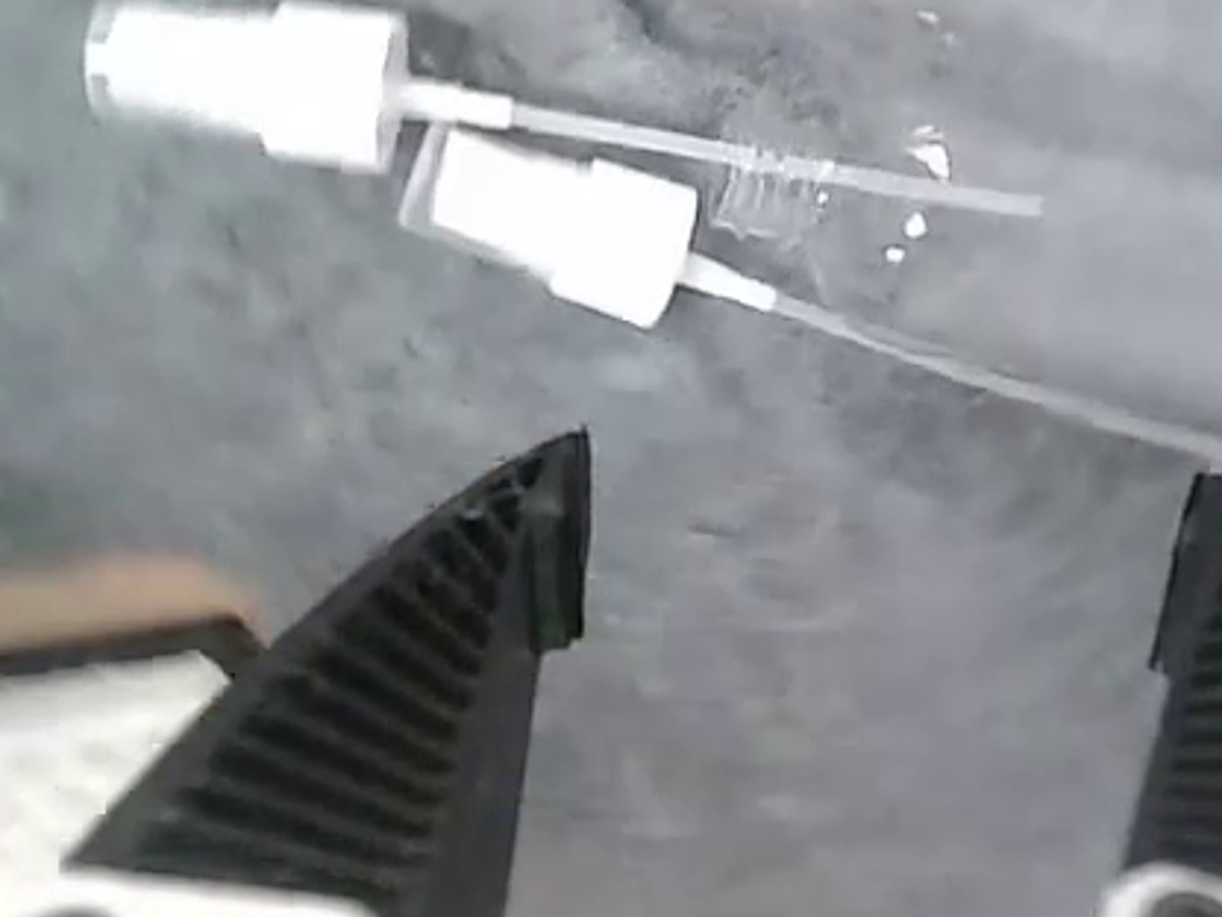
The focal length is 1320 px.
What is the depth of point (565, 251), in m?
0.220
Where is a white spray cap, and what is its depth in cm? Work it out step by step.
Position in the image: (289, 74)
Opposite edges: (87, 52), (384, 93)
Span in the image = √((384 - 87)² + (93 - 52)²) = 300 px
Real span ≈ 4.6 cm
Distance = focal length · real span / span in the image = 1320 · 4.6 / 300 = 20.2 cm
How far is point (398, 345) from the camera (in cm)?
22.1
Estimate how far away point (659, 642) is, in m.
0.238
